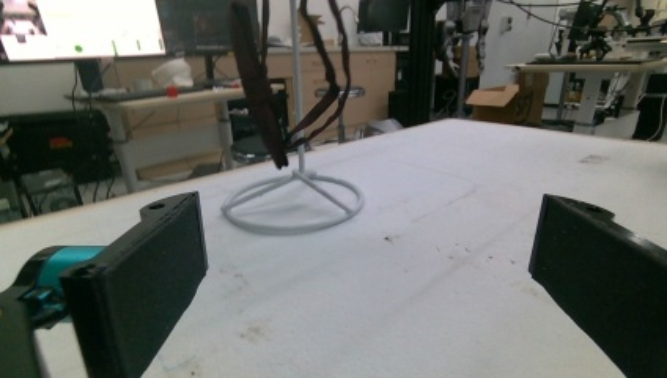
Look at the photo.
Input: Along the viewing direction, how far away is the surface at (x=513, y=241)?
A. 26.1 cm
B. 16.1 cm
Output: A. 26.1 cm
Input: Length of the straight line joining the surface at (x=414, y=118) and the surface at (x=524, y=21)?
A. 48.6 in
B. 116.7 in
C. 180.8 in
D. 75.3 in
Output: B. 116.7 in
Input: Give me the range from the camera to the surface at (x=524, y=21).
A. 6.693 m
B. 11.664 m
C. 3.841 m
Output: C. 3.841 m
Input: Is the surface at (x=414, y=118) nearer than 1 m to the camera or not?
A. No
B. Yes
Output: A. No
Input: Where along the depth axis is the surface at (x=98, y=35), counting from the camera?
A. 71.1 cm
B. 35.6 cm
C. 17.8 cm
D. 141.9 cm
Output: D. 141.9 cm
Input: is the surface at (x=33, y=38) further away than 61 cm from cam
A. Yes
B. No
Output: A. Yes
